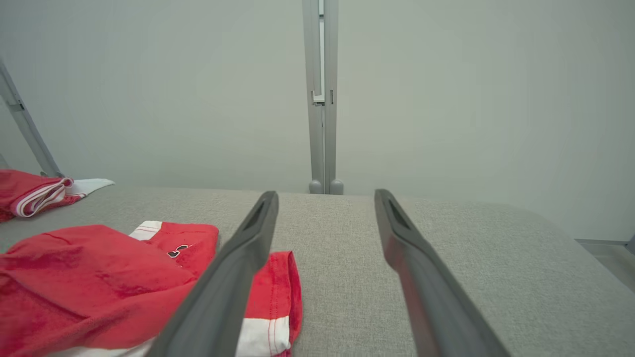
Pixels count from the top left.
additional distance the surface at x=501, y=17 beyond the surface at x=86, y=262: 287 mm.
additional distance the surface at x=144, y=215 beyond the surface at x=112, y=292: 173 mm.
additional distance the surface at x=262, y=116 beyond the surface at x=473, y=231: 327 mm.
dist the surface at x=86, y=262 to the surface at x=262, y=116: 527 mm.
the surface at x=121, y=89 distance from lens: 694 mm.
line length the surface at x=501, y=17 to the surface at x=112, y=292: 793 mm.
